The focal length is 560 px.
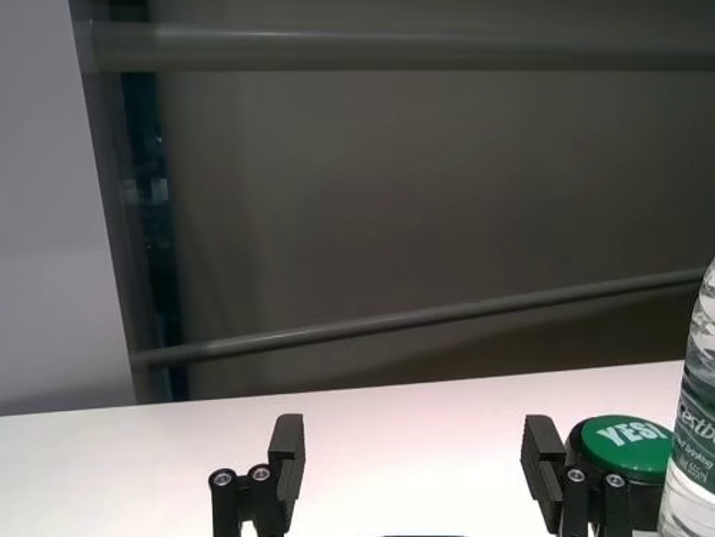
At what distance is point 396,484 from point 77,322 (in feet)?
1.16

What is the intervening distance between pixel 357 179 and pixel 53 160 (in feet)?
1.32

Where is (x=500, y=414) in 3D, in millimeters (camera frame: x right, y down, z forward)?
(115, 117, 440)

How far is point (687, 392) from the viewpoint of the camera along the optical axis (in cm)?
26.1

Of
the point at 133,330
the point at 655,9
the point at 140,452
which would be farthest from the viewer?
the point at 655,9

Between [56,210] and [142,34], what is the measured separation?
0.645ft

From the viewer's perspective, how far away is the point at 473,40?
735 mm

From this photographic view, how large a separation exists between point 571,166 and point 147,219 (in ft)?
2.13

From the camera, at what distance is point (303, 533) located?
341 millimetres

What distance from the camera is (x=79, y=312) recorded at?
1.787ft

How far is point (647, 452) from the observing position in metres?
0.33

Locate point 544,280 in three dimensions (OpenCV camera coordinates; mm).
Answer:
(327, 21, 962)

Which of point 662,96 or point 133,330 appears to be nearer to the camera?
point 133,330

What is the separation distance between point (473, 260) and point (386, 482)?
57.6 cm

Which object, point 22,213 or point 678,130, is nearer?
point 22,213

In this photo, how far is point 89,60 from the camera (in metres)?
0.53

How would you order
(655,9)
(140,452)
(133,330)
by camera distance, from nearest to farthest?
(140,452) → (133,330) → (655,9)

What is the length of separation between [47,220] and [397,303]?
520 mm

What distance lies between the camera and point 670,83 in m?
0.90

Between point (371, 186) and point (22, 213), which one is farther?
point (371, 186)

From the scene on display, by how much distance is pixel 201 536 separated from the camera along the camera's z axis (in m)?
0.34

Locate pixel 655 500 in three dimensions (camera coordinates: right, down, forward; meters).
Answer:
(0.174, 0.135, 0.312)

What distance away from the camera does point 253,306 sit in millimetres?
825
